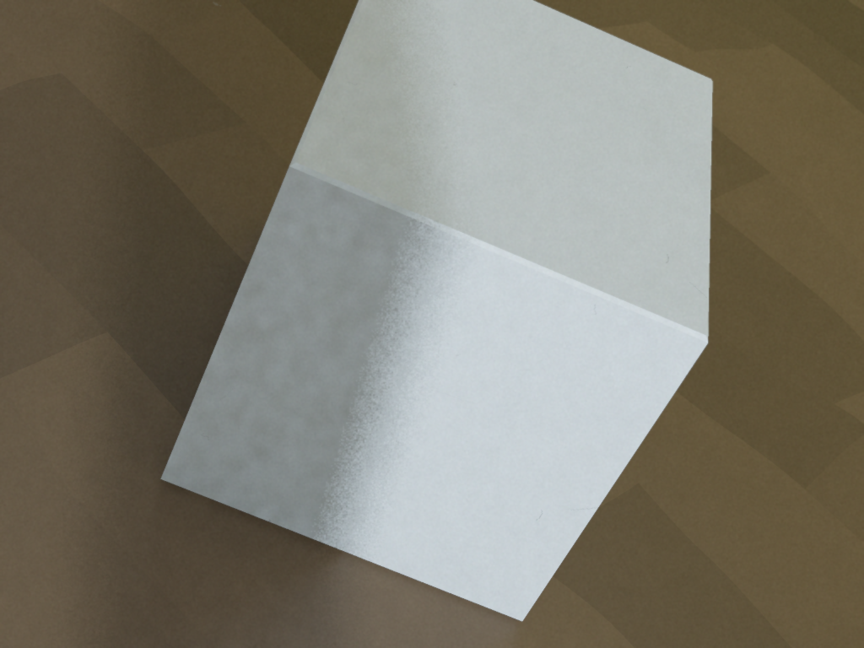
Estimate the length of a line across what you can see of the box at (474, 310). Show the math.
Physical size ≈ 13.3 cm
Edges: (372, 561), (592, 26)
Size in pixels = sqrt((592 - 372)^2 + (561 - 26)^2) = 578 px
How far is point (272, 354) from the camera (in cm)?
32.0
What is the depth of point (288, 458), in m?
0.336
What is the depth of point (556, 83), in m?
0.353
